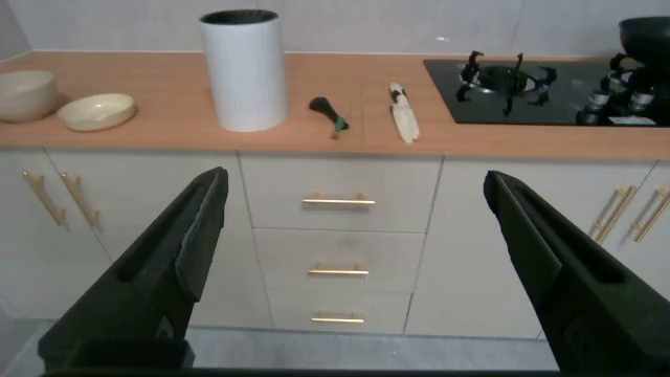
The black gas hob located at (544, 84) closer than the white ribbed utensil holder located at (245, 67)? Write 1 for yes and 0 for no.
0
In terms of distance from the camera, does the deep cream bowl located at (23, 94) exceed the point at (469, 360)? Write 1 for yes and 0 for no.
0
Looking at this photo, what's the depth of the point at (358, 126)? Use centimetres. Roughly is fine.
65 centimetres
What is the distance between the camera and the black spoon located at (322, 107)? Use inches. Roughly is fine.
27 inches
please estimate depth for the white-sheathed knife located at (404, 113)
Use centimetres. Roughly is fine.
67 centimetres
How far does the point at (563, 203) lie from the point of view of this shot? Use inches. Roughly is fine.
27 inches
